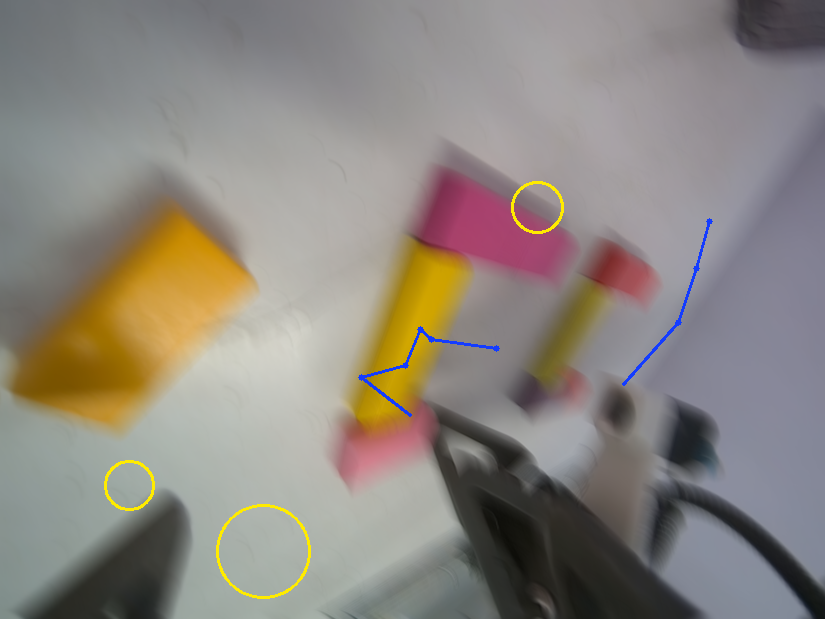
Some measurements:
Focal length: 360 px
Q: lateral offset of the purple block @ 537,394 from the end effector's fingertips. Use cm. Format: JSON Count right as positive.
{"right_cm": 14.8}
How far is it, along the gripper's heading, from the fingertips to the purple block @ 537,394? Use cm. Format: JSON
{"estimate_cm": 18.7}
